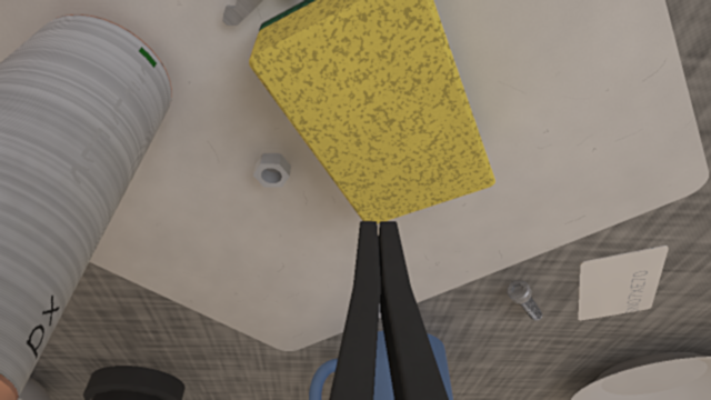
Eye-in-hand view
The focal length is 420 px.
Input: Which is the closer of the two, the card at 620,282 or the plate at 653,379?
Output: the card
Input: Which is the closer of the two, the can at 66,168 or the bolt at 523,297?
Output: the can
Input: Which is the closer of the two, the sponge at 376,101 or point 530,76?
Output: the sponge at 376,101
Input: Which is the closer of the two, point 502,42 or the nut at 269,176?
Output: point 502,42
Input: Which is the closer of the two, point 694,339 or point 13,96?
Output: point 13,96
